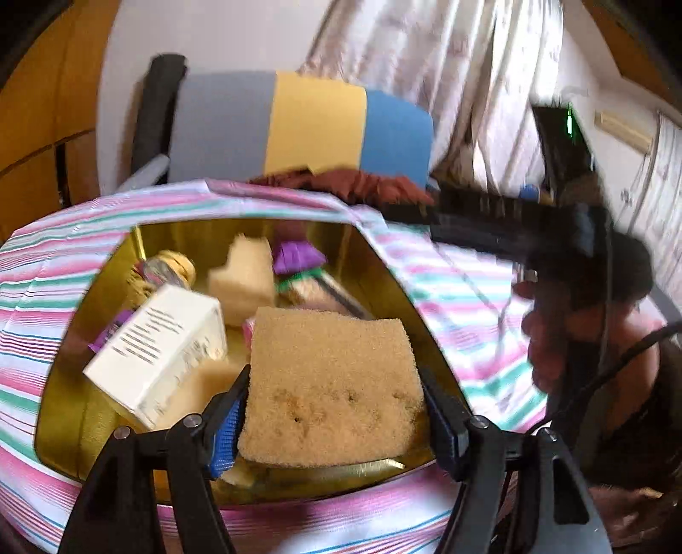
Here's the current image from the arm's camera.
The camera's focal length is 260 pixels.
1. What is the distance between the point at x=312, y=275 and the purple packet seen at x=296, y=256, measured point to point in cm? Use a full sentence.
Between the point at x=312, y=275 and the purple packet seen at x=296, y=256, the distance is 2.7 cm.
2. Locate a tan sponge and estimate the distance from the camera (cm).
x=333, y=384, 9.5 cm
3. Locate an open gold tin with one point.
x=380, y=268
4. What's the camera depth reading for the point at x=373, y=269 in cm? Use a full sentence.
The point at x=373, y=269 is at a depth of 26.4 cm.
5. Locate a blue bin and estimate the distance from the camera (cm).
I can't tell, because I don't see any blue bin.
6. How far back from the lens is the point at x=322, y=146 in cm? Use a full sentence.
The estimated depth of the point at x=322, y=146 from the camera is 88.1 cm.
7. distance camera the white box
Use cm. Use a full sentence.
The distance from the camera to the white box is 12.7 cm.
